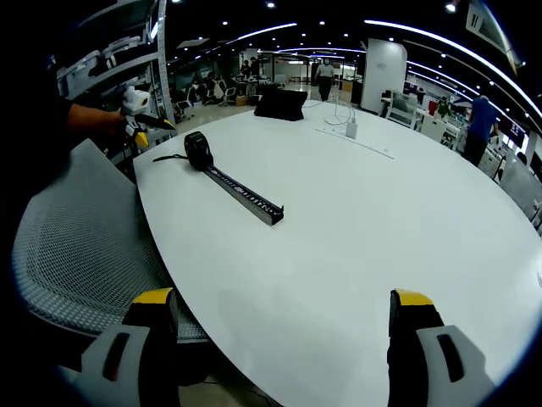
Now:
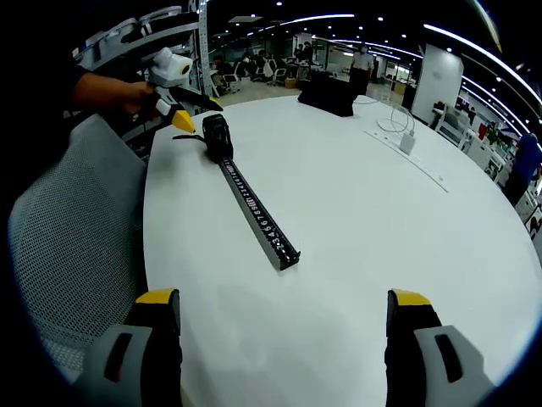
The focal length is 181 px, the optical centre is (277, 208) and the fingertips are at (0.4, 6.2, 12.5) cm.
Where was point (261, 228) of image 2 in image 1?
[251, 202]
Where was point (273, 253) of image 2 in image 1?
[265, 215]
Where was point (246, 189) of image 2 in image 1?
[232, 182]
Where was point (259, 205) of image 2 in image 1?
[245, 189]
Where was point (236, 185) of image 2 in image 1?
[223, 181]
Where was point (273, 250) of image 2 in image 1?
[264, 212]
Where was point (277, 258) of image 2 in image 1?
[268, 217]
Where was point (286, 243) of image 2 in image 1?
[271, 206]
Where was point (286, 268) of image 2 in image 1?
[277, 222]
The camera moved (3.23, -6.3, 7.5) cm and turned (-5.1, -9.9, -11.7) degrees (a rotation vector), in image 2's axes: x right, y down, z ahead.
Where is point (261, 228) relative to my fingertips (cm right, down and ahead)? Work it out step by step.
Same point in image 1: (251, 202)
Lens distortion: small
Corrected for the turn = (251, 202) rotated by (5.1, 9.9, 11.7) degrees = (286, 184)
Shift in y = 184 - 228 = -44 px
Pixels from centre = 184 - 208 = -24 px
Depth = (focal length * move down - pixels from centre * move ahead) / shift = (181 * (-6.3) - (-24) * 7.5) / (-44) = (-1140.3 - (-180)) / (-44) = -960.3 / (-44) = 21.8 cm
Right of the camera = (x - centre x) * depth / focal length = (261 - 277) * 21.8 / 181 = -1.9 cm
Down from the camera = (y - centre y) * depth / focal length = (228 - 208) * 21.8 / 181 = 2.4 cm
Offset = (right, down, depth) - fingertips = (-1.9, 2.4, 21.8) - (0.4, 6.2, 12.5) = (-2.3, -3.8, 9.3) cm
Is that point where the fingertips would close? no
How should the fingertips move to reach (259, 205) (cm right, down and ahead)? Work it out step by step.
Same point in image 1: (245, 189)
Lens distortion: small
Corrected for the turn = (245, 189) rotated by (5.1, 9.9, 11.7) degrees = (282, 170)
Shift in y = 170 - 205 = -35 px
Pixels from centre = 170 - 208 = -38 px
Depth = (focal length * move down - pixels from centre * move ahead) / shift = (181 * (-6.3) - (-38) * 7.5) / (-35) = (-1140.3 - (-285)) / (-35) = -855.3 / (-35) = 24.4 cm
Right of the camera = (x - centre x) * depth / focal length = (259 - 277) * 24.4 / 181 = -2.4 cm
Down from the camera = (y - centre y) * depth / focal length = (205 - 208) * 24.4 / 181 = -0.4 cm
Offset = (right, down, depth) - fingertips = (-2.4, -0.4, 24.4) - (0.4, 6.2, 12.5) = (-2.8, -6.6, 11.9) cm
Is that point where the fingertips would close? no
